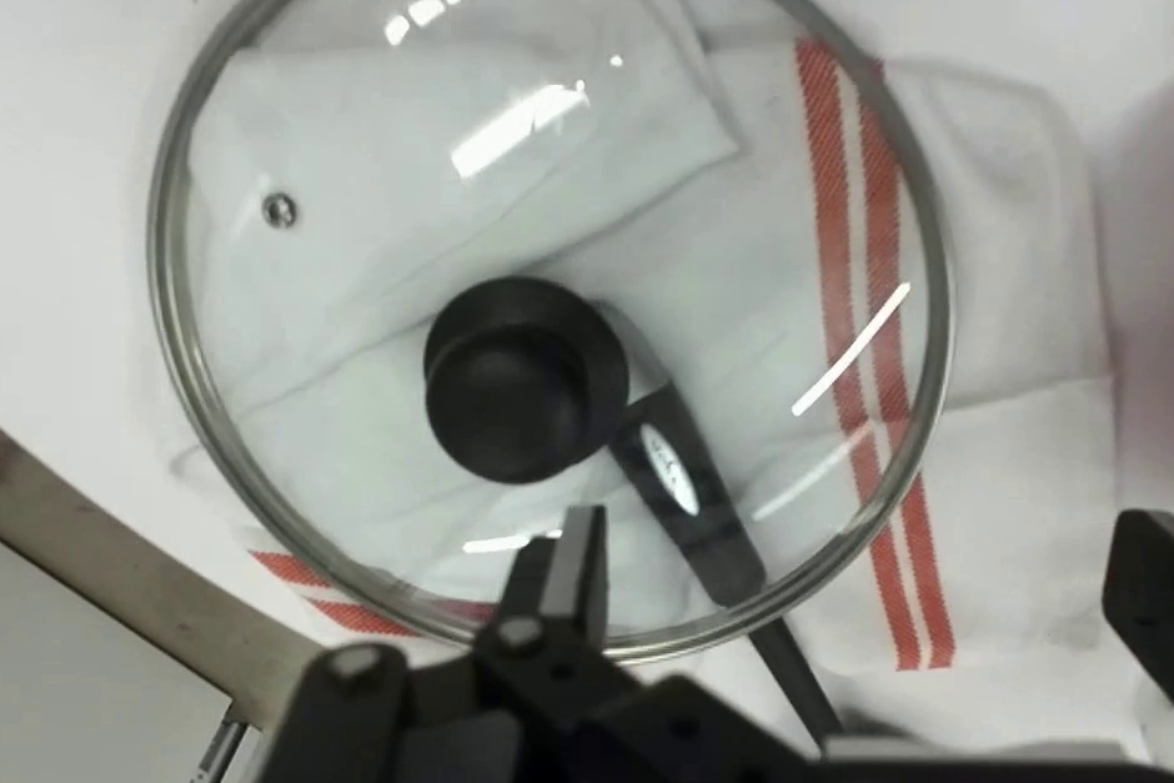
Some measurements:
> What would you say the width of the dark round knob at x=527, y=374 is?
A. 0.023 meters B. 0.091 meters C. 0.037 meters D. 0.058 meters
D
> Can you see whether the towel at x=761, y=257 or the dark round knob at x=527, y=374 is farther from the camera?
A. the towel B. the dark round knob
A
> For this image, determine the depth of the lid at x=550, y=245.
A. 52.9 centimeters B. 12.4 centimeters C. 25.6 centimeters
C
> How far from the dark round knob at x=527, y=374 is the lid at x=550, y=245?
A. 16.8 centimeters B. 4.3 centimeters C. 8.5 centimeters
B
